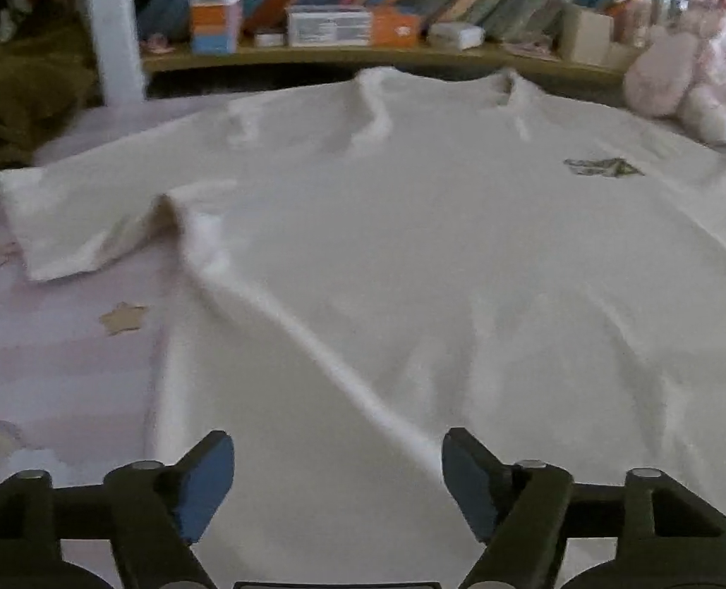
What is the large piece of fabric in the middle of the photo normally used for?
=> Wearing on the upper body
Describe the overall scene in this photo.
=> A pale, slightly wrinkled T-shirt is spread out on a light pinkish surface with star decorations. Behind it is a shelf holding small boxes and other items, with a pink plush-looking object at the right. Two dark gripper fingers reach in from the bottom of the view.
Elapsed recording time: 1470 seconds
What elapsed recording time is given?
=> 1470 seconds
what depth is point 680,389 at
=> 245 mm
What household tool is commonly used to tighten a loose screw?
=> A screwdriver
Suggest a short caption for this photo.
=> Robot gripper above a spread-out shirt
